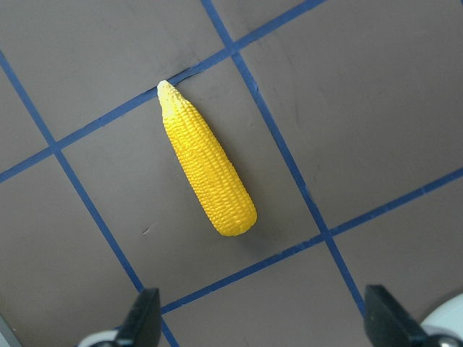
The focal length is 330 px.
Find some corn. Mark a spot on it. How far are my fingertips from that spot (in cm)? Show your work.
Where the fingertips would meet: at (259, 294), depth ≈ 16.0 cm
Corn: at (215, 183), depth ≈ 34.9 cm
Ahead = object depth − fingertip depth = 34.9 − 16.0 = 18.9 cm
Right of the fingertips ≈ -3.1 cm
Down from the fingertips ≈ -4.7 cm
Distance = √(ahead² + right² + down²) = √(18.9² + (-3.1)² + (-4.7)²) = 19.7 cm
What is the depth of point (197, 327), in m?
0.430
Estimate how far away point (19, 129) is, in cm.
39.3
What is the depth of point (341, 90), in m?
0.369
